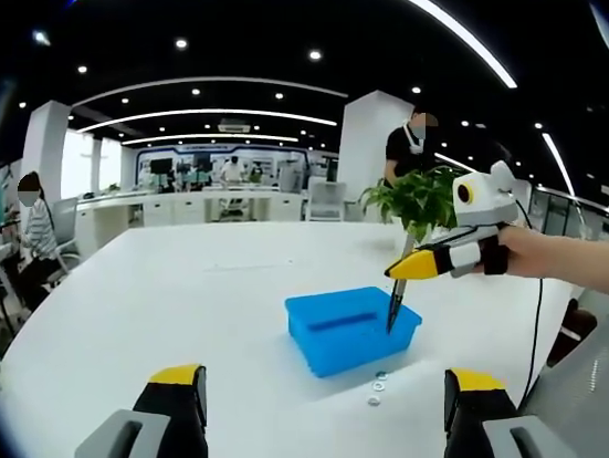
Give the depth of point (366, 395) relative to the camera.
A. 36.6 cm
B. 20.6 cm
B
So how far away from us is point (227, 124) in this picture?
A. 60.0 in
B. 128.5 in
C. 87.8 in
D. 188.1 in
D
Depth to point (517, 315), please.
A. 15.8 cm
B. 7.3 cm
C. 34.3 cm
C
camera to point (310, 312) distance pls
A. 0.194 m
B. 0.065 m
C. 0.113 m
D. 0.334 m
D
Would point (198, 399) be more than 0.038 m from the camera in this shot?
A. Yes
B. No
A
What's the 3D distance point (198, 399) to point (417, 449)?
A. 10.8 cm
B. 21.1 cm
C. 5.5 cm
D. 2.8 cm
B
